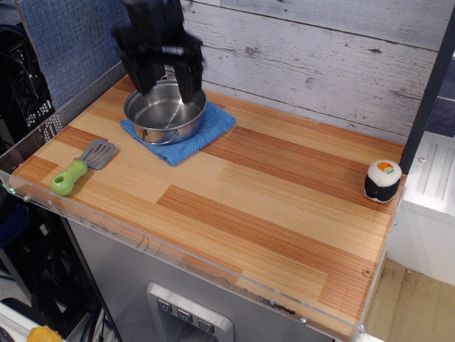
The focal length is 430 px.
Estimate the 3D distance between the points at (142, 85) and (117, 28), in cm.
6.0
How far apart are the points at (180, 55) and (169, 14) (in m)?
0.038
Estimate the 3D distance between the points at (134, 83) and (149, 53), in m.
0.042
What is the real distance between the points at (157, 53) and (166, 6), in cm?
4.8
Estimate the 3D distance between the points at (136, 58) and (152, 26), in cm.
5.8
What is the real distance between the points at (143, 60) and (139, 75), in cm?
1.9
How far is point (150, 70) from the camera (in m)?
0.460
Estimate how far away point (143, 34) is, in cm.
39.7
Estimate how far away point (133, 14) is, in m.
0.386
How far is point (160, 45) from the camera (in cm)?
39.8
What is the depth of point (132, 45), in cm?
43.1
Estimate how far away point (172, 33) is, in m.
0.408
